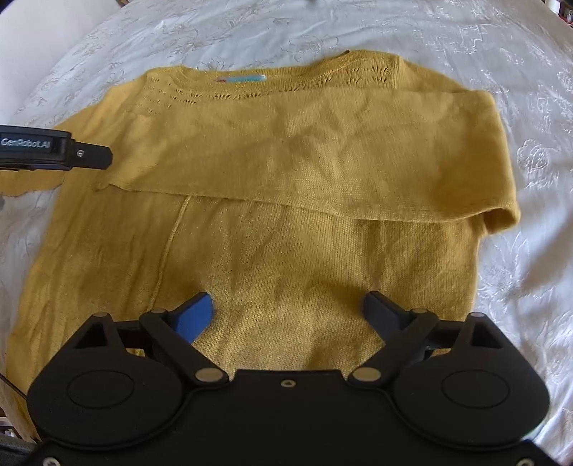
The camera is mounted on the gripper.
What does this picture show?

A mustard yellow shirt, partly folded, lies on a wrinkled white sheet, with a black gripper in front of it and another black device reaching in from the left.

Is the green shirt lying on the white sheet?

The shirt is mustard yellow, not green.

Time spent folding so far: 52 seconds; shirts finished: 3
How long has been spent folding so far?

52 seconds

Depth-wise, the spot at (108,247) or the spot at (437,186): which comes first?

Between the spot at (108,247) and the spot at (437,186), the one more in the foreground is the spot at (437,186).

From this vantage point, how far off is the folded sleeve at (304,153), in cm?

In this image, the depth of the folded sleeve at (304,153) is roughly 16.7 centimeters.

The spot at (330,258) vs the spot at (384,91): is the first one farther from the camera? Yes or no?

no

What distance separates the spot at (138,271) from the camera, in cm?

The spot at (138,271) sits 15.5 centimeters from the camera.

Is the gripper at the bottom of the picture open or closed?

It is open.

